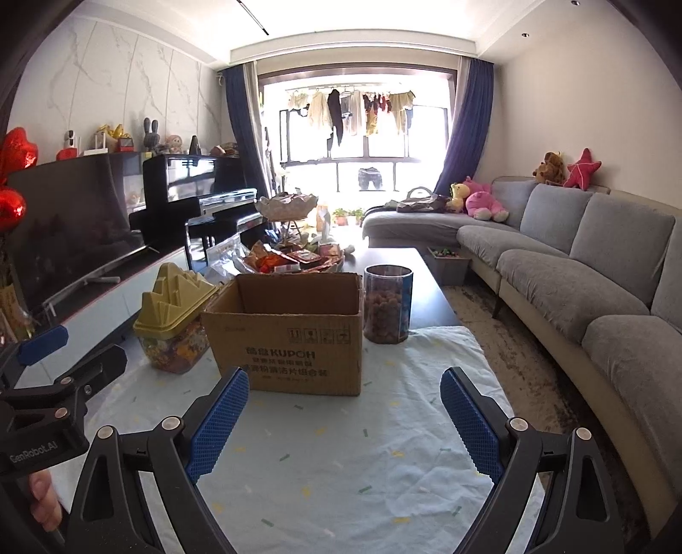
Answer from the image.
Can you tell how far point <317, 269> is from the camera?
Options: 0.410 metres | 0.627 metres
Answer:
0.627 metres
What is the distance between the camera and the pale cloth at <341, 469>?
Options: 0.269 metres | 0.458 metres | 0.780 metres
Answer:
0.269 metres
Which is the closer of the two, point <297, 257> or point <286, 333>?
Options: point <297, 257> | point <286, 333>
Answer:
point <286, 333>
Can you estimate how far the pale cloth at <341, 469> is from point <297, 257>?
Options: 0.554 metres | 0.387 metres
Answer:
0.554 metres
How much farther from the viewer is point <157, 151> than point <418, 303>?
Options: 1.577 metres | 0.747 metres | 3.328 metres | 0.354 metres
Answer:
0.747 metres
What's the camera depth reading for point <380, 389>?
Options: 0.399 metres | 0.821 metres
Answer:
0.399 metres
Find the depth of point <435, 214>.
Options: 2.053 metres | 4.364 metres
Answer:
2.053 metres
